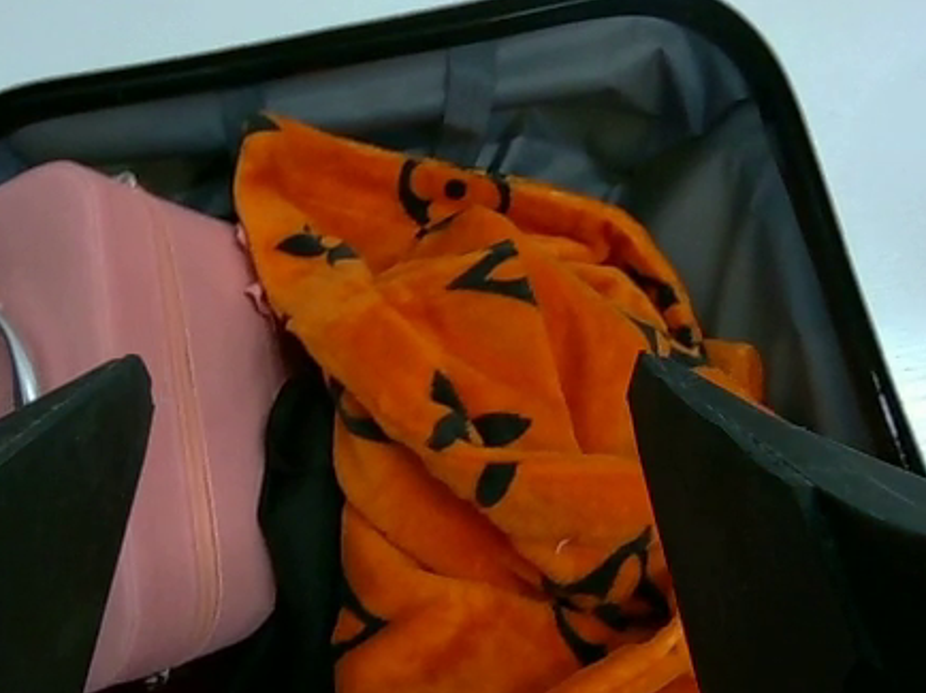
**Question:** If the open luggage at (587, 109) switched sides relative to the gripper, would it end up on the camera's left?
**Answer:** yes

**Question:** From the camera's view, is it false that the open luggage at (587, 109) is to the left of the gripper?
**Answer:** yes

